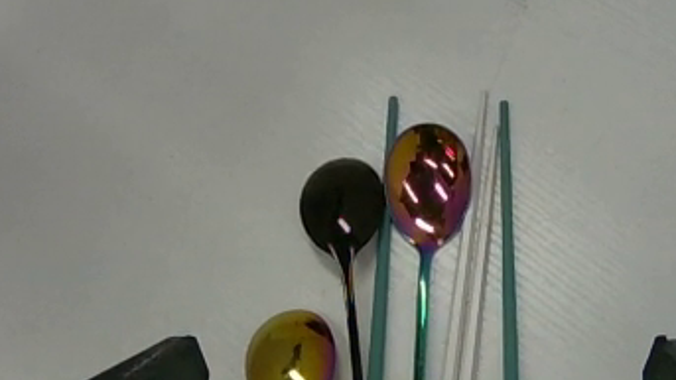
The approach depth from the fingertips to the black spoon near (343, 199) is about 0.16 meters.
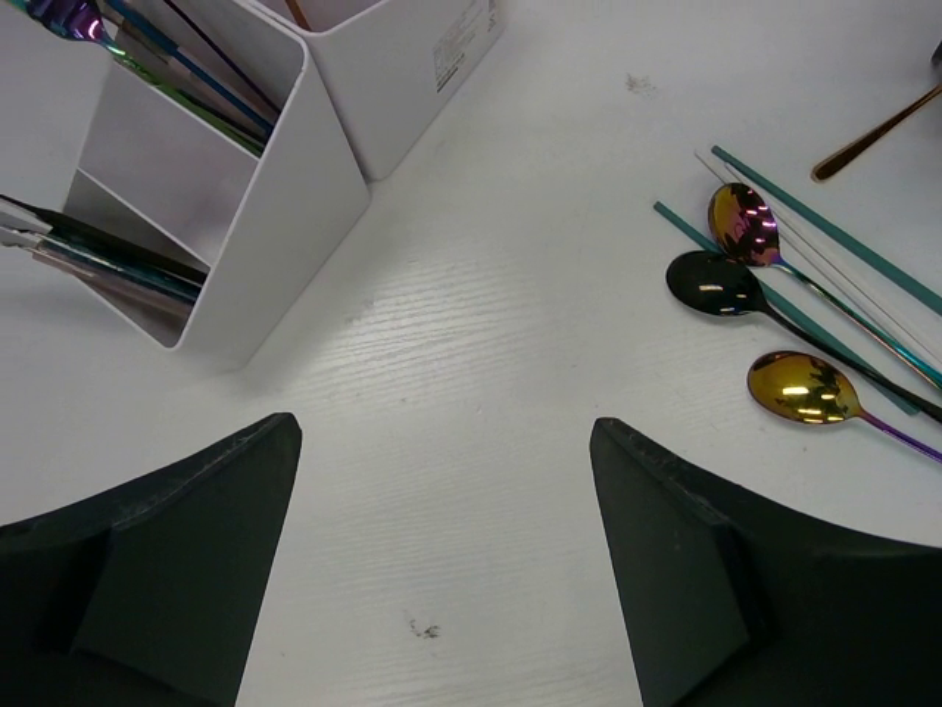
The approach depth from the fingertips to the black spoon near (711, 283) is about 0.16 meters.
